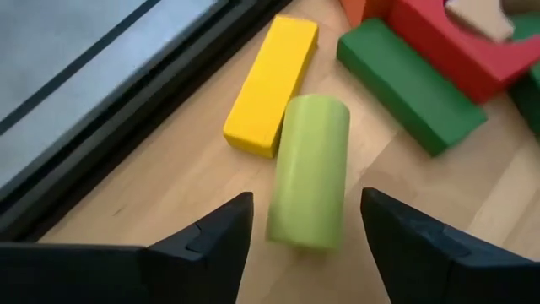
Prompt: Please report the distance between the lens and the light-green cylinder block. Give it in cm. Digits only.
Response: 10.6

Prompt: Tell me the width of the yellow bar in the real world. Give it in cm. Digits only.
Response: 2.6

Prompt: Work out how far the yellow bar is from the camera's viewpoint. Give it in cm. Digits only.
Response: 13.5

